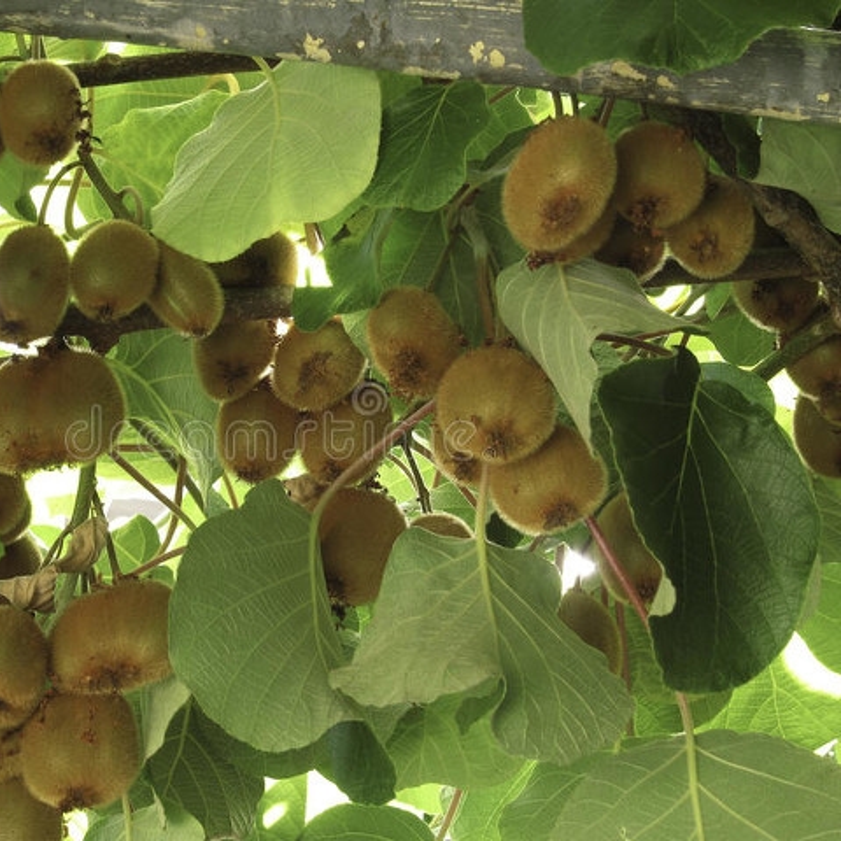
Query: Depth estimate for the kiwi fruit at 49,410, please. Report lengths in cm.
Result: Roughly 85.9 cm
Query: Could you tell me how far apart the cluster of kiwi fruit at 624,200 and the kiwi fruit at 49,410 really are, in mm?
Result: Roughly 258 mm
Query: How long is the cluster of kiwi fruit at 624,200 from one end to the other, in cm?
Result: Roughly 10.3 cm
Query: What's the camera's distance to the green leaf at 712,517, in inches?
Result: Roughly 32.2 in
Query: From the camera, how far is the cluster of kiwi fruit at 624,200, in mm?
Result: Roughly 822 mm
